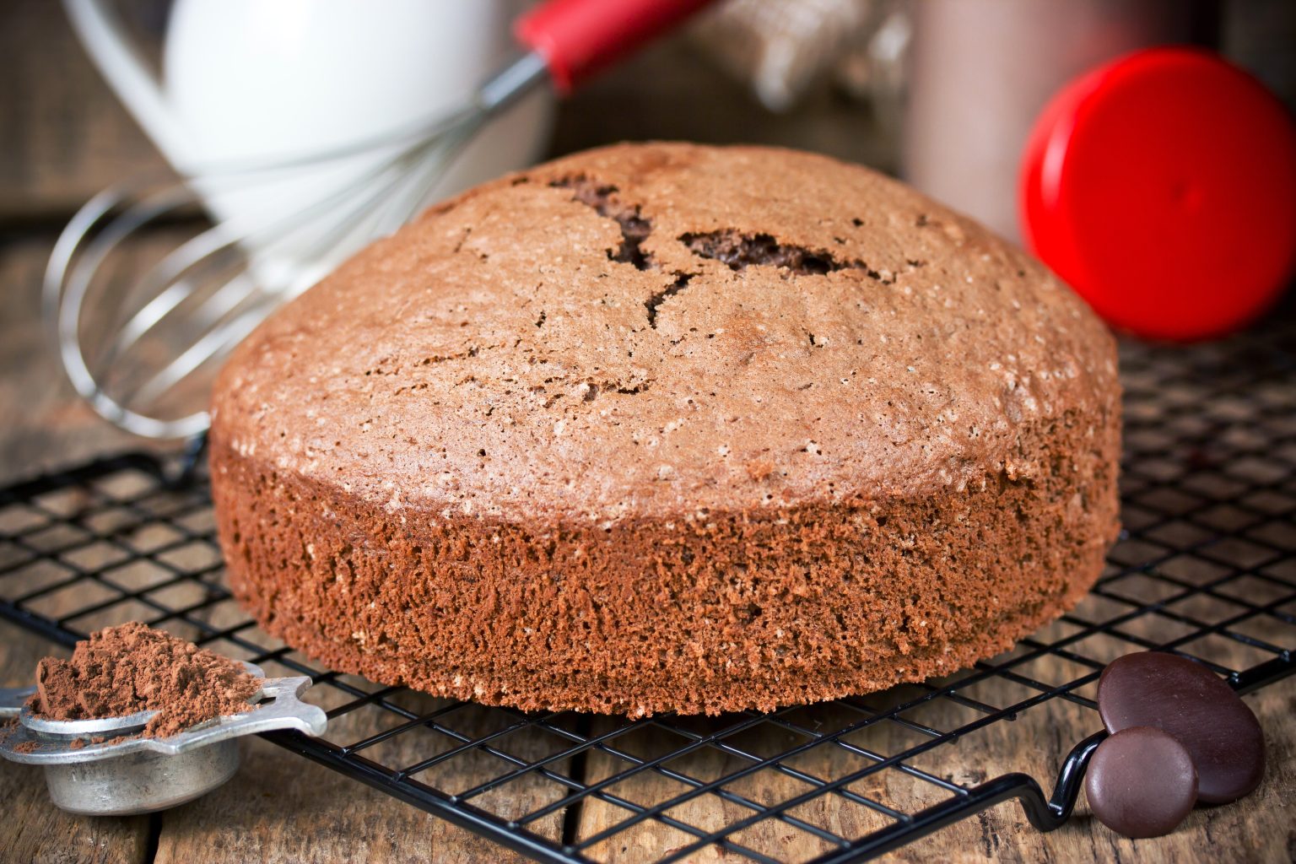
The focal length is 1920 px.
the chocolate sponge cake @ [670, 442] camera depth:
38 cm
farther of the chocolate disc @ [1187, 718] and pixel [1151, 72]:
pixel [1151, 72]
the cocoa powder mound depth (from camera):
38 cm
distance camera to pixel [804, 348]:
40 cm
